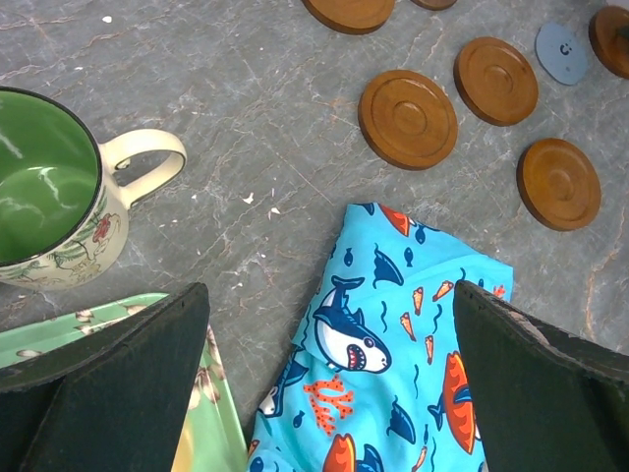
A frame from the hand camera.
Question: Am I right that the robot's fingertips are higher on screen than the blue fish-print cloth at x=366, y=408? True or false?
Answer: True.

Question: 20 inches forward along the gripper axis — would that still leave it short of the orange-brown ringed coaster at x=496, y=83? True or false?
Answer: False

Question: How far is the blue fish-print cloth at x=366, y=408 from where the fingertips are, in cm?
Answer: Around 21.8 centimetres to the blue fish-print cloth at x=366, y=408.

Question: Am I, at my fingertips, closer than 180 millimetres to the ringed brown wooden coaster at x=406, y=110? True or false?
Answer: False

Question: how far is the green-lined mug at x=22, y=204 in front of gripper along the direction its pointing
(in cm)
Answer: 13.8 centimetres.

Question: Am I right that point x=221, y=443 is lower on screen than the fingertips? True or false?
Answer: True.

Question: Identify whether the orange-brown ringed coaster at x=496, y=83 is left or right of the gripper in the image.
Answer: I'm going with right.

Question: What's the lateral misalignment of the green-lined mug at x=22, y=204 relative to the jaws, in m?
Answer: Roughly 0.229 metres left for the green-lined mug at x=22, y=204.

